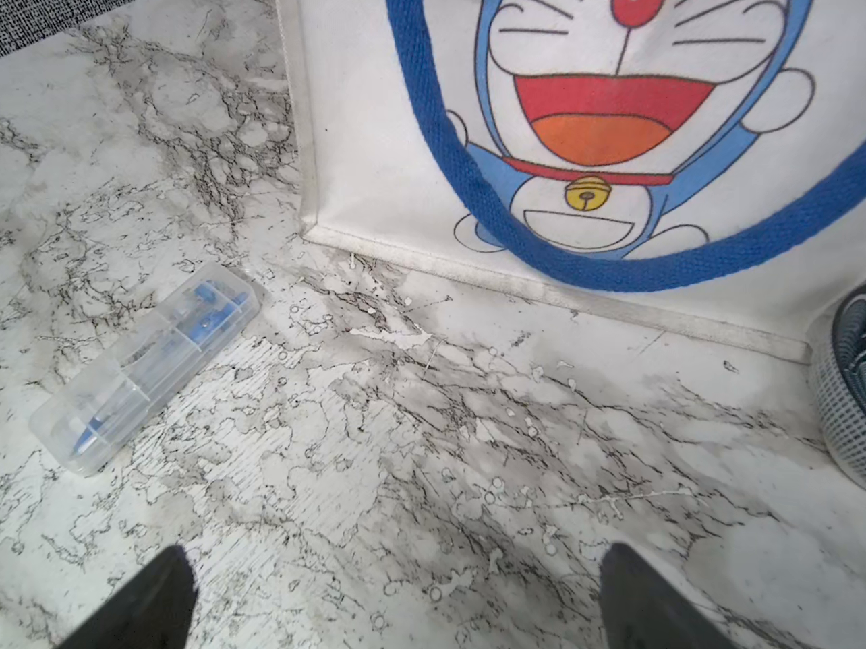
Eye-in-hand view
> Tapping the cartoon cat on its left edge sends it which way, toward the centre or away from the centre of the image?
away from the centre
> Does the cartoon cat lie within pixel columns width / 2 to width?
yes
